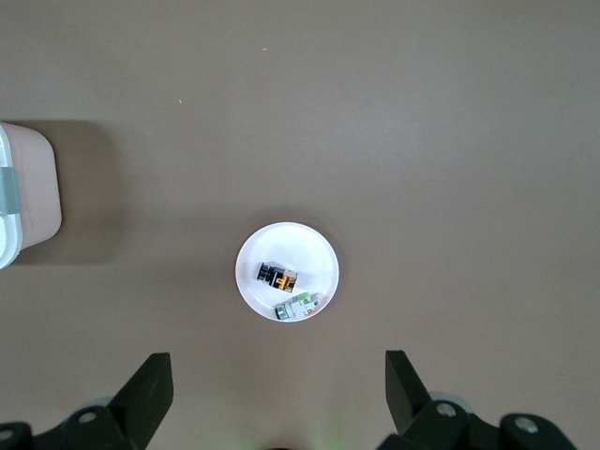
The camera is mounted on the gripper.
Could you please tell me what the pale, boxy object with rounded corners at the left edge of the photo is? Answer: A plastic container
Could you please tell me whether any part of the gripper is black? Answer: Yes, it is
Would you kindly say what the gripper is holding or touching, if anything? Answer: Nothing
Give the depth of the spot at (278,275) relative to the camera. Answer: Roughly 0.630 m from the viewpoint.
